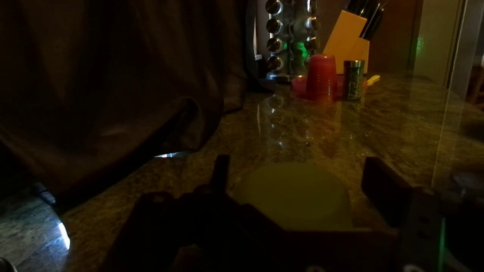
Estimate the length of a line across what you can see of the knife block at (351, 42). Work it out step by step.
Actual size ≈ 13.8 cm
Edge pixels: (328, 41), (369, 43)
Size in pixels = √((369 - 328)² + (43 - 41)²) = 41 px
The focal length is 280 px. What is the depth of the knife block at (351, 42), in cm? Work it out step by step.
Depth = focal length · actual size / size in pixels = 280 · 13.8 / 41 = 94.2 cm
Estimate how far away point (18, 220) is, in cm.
27.2
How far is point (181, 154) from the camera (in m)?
0.40
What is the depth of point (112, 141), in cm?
33.4
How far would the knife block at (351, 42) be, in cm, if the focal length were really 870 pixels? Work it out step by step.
Depth = focal length · actual size / size in pixels = 870 · 13.8 / 41 = 292.8 cm
